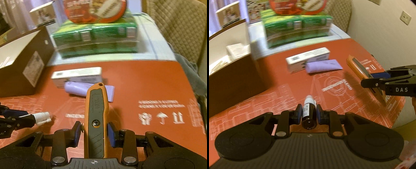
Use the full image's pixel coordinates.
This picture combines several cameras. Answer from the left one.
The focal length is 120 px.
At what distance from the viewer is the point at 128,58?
14.11 inches

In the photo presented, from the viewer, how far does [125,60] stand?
35.4cm

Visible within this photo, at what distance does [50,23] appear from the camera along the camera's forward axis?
22.01 inches

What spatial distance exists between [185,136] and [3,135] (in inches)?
12.39

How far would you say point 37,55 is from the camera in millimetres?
343

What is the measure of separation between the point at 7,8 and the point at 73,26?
189.4 cm

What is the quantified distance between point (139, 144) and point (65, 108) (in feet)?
0.711

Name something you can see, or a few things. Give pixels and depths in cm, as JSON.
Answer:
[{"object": "knife", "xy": [96, 121], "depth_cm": 13.6}, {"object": "open brown box", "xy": [13, 67], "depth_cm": 23.5}]

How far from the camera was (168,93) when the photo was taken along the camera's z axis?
254mm

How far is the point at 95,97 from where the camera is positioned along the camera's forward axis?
159mm

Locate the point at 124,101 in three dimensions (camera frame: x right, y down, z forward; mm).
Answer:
(45, 36, 258)

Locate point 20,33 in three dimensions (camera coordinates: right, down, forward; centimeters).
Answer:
(-131.9, -87.0, 152.8)

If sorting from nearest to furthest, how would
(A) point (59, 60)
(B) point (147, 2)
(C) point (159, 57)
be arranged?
1. (C) point (159, 57)
2. (A) point (59, 60)
3. (B) point (147, 2)

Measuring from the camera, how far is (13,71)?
24.2 centimetres

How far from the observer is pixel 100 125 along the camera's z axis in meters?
0.132

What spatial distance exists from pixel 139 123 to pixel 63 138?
0.177m

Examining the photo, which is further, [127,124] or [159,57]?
[159,57]

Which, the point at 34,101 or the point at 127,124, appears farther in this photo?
the point at 34,101
